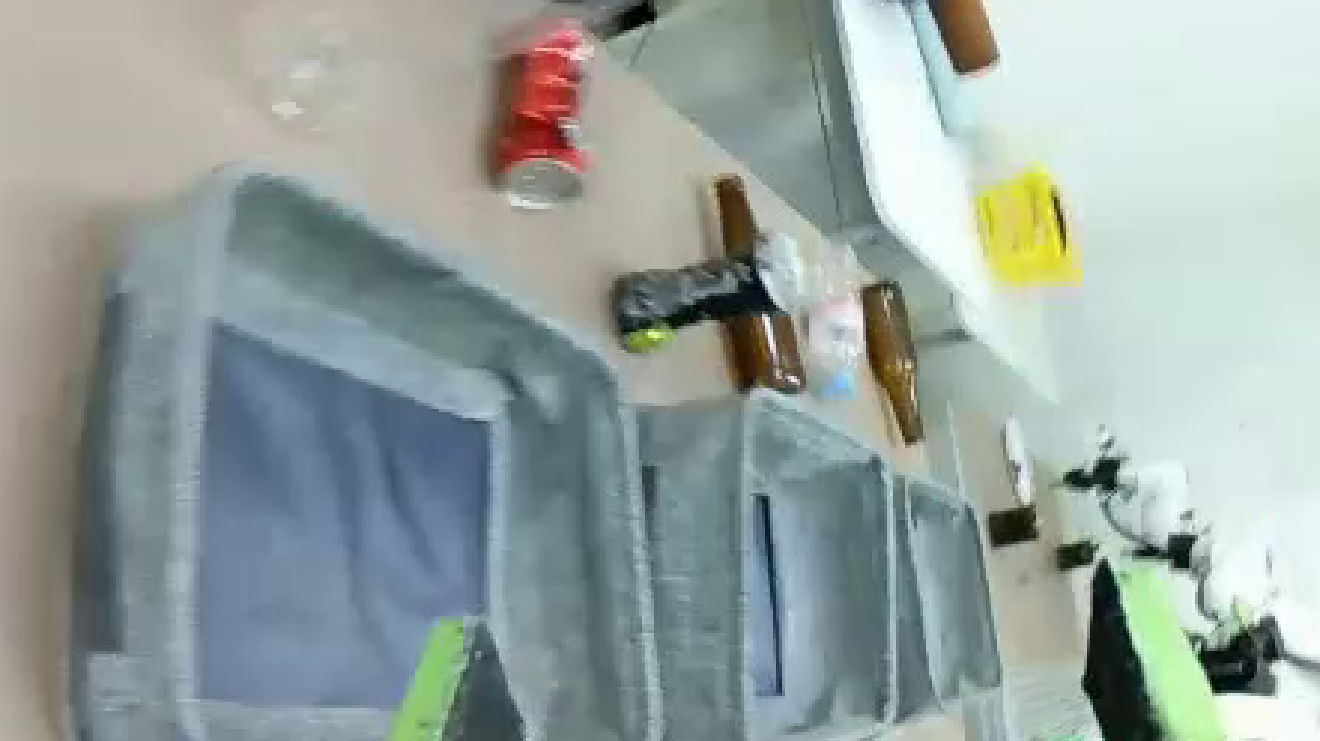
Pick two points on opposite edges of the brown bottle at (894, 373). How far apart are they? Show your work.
True size ≈ 19.2 cm
Endpoints: (879, 282), (906, 444)
Size in pixels = √((906 − 879)² + (444 − 282)²) = 164 px
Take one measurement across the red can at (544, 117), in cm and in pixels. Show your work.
True size ≈ 4.9 cm
Endpoints: (504, 116), (582, 118)
Size in pixels = √((582 − 504)² + (118 − 116)²) = 78 px
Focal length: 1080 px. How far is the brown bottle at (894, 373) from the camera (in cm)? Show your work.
Depth = focal length × true size ÷ size in pixels = 1080 × 19.2 ÷ 164 = 126.4 cm
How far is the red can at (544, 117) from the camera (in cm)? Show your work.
Depth = focal length × true size ÷ size in pixels = 1080 × 4.9 ÷ 78 = 67.8 cm
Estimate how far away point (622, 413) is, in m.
0.574
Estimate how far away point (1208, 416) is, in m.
3.508
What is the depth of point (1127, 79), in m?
3.090
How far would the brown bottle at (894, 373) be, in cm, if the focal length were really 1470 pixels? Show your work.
Depth = focal length × true size ÷ size in pixels = 1470 × 19.2 ÷ 164 = 172.1 cm
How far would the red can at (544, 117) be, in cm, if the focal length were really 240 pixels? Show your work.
Depth = focal length × true size ÷ size in pixels = 240 × 4.9 ÷ 78 = 15.1 cm
